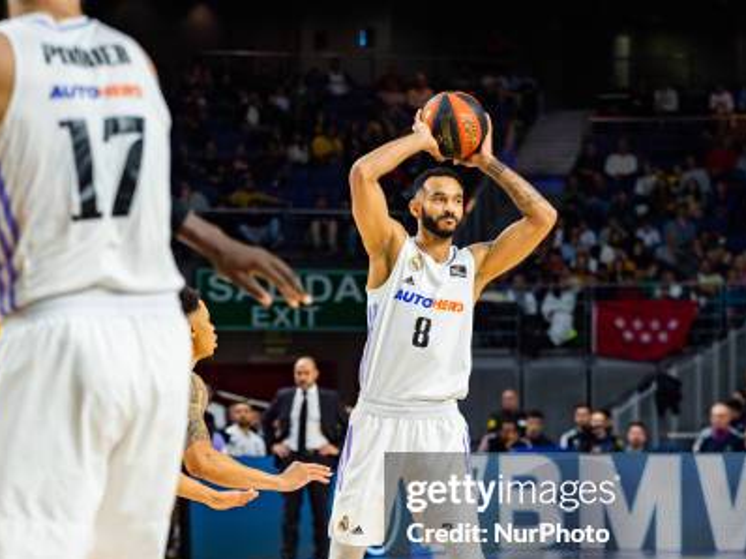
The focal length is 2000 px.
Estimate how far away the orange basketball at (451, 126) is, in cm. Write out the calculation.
Edge pixels: (455, 90), (455, 161)
Physical size ≈ 30.2 cm
Apparent size = 161 - 90 = 71 px
Depth = focal length × physical size / apparent size = 2000 × 30.2 / 71 = 850.7 cm
